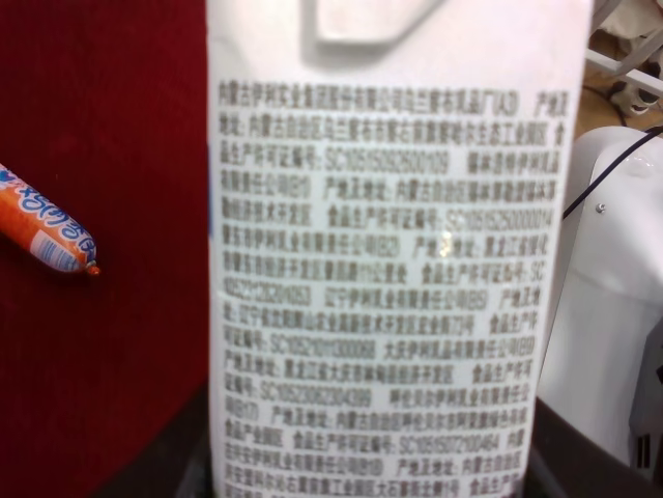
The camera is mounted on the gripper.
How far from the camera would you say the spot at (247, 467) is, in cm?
7.3

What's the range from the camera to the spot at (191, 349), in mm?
363

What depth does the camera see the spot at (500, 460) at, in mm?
72

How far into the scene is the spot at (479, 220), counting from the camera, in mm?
68

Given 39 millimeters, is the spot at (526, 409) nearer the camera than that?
No

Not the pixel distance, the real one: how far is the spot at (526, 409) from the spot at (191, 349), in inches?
12.3

